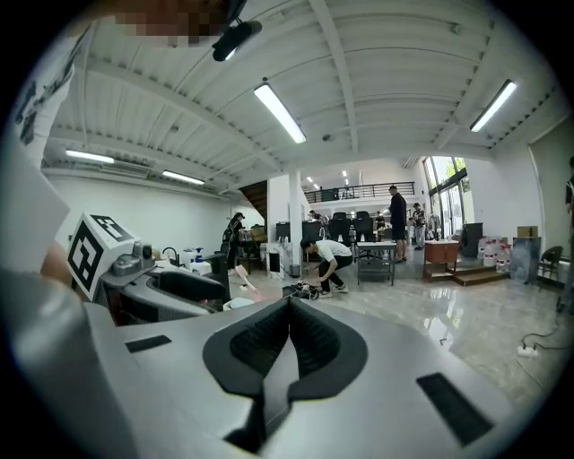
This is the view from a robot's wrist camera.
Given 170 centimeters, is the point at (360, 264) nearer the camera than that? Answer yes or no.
no

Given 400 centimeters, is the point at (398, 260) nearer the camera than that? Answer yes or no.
yes

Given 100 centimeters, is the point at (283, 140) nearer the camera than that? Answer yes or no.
no

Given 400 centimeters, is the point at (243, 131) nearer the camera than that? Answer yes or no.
yes

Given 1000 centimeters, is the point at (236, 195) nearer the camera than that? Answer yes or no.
yes

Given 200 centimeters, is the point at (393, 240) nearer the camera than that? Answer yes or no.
no

